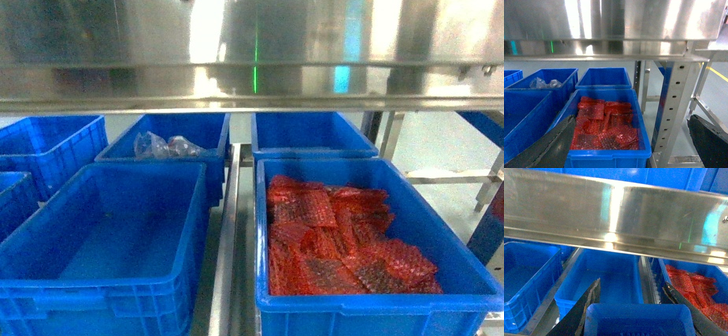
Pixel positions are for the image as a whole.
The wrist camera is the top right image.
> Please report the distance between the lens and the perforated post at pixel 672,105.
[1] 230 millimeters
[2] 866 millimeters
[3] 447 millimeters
3
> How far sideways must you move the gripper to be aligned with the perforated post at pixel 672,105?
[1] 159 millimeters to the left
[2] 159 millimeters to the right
2
